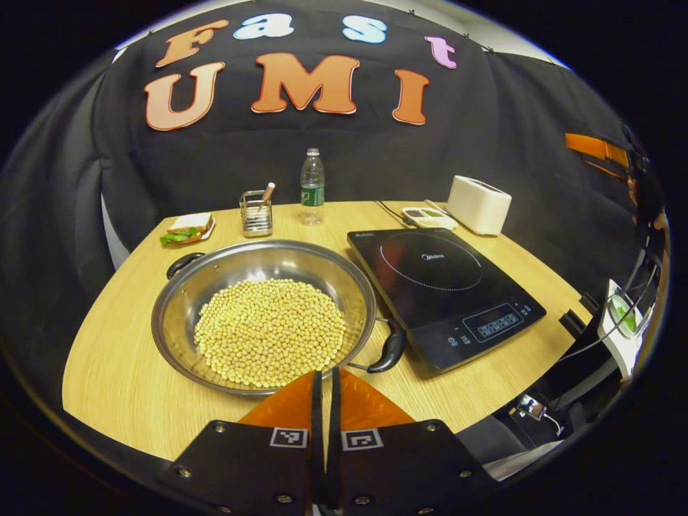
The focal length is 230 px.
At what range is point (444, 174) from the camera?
0.90 meters

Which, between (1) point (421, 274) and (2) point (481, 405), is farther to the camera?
(1) point (421, 274)

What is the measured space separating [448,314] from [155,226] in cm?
104.0

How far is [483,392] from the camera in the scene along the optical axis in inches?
8.22

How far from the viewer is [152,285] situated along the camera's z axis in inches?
13.07

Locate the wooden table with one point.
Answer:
(110, 373)

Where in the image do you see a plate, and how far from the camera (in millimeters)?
[209,231], 518 millimeters

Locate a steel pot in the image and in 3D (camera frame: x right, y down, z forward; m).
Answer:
(175, 322), at (-0.210, 0.093, 0.221)

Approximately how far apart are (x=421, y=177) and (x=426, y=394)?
0.91 m

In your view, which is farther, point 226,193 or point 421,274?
point 226,193

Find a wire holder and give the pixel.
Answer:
(256, 213)

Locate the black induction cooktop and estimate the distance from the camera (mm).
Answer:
(439, 287), 333 mm

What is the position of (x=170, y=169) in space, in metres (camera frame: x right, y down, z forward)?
(-0.615, -0.373, 0.594)

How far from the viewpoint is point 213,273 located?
312 mm

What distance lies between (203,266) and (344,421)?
12.37 inches

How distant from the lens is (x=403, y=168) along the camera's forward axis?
2.767 feet

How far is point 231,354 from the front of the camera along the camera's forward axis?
23.0 centimetres

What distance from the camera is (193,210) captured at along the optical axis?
729 mm

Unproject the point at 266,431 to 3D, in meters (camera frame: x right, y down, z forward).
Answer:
(-0.028, 0.079, 0.062)

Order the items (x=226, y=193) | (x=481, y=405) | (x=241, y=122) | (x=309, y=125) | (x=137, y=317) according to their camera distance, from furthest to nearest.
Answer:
(x=226, y=193) > (x=309, y=125) > (x=241, y=122) > (x=137, y=317) > (x=481, y=405)

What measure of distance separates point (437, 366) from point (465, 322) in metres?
0.09

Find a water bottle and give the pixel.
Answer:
(311, 188)

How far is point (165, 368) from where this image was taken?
7.65 inches
